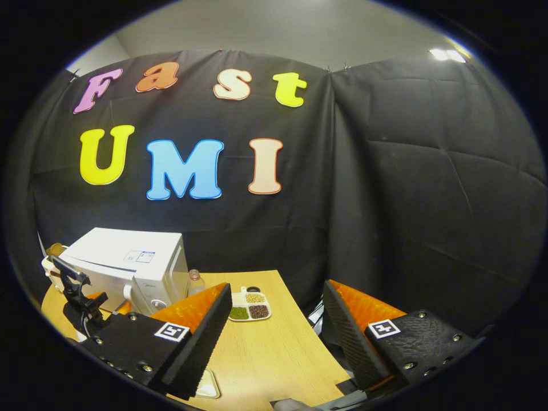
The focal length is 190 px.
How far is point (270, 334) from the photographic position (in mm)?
429

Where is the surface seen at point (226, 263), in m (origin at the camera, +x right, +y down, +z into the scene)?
(-0.243, 0.333, 0.864)

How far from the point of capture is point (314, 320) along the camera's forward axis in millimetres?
1003

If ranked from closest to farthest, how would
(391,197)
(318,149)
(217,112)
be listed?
1. (391,197)
2. (217,112)
3. (318,149)

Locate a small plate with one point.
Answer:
(209,385)

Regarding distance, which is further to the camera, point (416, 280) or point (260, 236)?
point (260, 236)

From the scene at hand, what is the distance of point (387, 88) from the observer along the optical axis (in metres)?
0.483

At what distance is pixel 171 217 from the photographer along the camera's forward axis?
2.399 feet

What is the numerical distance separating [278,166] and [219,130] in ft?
1.123

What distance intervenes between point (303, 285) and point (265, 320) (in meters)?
0.595

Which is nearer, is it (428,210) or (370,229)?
(428,210)

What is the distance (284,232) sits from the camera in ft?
3.074

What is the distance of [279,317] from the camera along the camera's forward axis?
20.11 inches

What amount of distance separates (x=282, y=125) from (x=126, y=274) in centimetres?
91.5

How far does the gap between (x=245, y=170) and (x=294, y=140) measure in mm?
307

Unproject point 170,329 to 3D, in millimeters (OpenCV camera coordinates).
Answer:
(-51, 69, 59)

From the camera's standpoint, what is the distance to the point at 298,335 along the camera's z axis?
42.3 centimetres

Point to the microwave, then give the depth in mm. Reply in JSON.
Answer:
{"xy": [131, 268], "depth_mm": 339}

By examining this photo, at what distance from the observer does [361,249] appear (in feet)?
2.262
